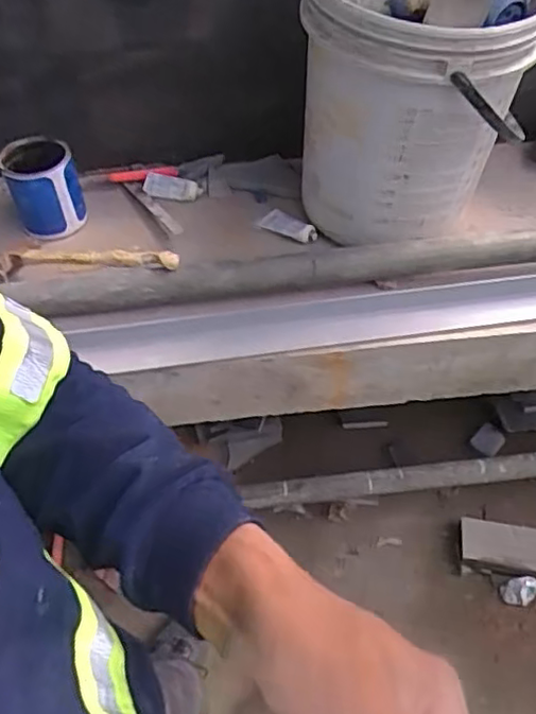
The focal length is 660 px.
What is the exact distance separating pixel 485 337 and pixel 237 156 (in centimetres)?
55.4

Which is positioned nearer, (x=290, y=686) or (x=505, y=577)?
(x=290, y=686)

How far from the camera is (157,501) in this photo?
0.336 meters

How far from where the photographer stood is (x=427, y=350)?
0.893 m

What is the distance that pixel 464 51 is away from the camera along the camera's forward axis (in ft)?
2.284

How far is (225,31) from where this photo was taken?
3.122 feet

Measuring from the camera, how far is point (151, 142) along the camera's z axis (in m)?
1.186

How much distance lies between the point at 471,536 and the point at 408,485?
0.827ft

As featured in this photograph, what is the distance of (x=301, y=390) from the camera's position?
940 millimetres

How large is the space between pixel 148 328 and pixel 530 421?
3.742ft

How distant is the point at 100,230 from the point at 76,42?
0.321m

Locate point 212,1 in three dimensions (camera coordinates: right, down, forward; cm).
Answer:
(-7.8, -50.4, 90.6)

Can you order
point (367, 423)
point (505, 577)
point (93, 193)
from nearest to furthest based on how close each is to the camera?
point (93, 193) < point (505, 577) < point (367, 423)

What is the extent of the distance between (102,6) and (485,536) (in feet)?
4.216

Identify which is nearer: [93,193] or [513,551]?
[93,193]

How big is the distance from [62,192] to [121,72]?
0.263 metres

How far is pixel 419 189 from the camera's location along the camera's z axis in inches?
34.30

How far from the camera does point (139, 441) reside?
36.5 centimetres

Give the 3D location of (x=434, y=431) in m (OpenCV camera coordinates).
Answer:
(0.432, 0.190, 1.725)

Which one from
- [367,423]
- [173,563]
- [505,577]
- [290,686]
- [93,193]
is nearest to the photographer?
[290,686]

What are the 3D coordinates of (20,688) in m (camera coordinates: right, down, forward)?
(-0.093, 0.124, 0.262)

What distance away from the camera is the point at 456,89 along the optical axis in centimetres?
72.6
